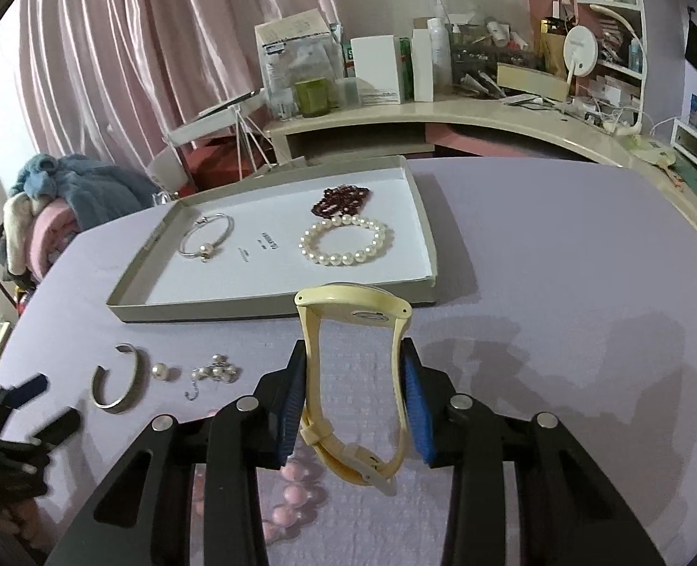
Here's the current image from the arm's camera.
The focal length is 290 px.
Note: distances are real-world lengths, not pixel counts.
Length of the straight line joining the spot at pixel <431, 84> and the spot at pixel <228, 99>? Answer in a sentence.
It's about 68.0 centimetres.
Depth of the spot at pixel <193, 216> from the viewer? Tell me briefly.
About 34.1 centimetres from the camera.
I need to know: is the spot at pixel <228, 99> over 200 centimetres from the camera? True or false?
false
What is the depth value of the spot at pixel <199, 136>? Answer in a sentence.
I'd say 56.6 centimetres.
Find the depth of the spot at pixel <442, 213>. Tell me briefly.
25.8 centimetres, roughly.
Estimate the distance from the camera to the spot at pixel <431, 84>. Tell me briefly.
About 58.1 centimetres from the camera.
